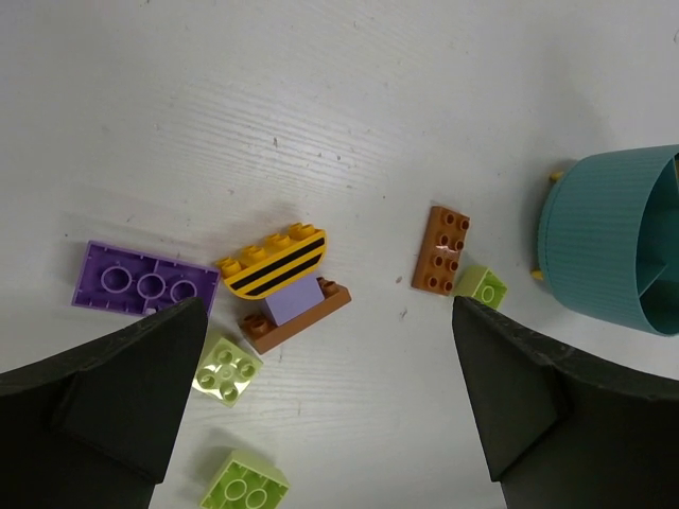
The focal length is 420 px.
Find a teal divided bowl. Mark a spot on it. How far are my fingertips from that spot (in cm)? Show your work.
Where the fingertips would meet: at (326, 305), depth ≈ 14.9 cm
Teal divided bowl: at (609, 220), depth ≈ 29.4 cm
Forward = object depth - fingertip depth = 29.4 - 14.9 = 14.5 cm
Right of the fingertips ≈ 19.7 cm
Down from the fingertips ≈ -4.5 cm
Total distance = √(forward² + right² + down²) = √(14.5² + 19.7² + (-4.5)²) = 24.9 cm
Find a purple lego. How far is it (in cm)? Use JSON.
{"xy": [128, 281], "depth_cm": 20.4}
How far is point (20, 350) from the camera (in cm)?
20.2
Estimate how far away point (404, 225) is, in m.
0.302
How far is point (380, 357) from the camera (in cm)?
30.7
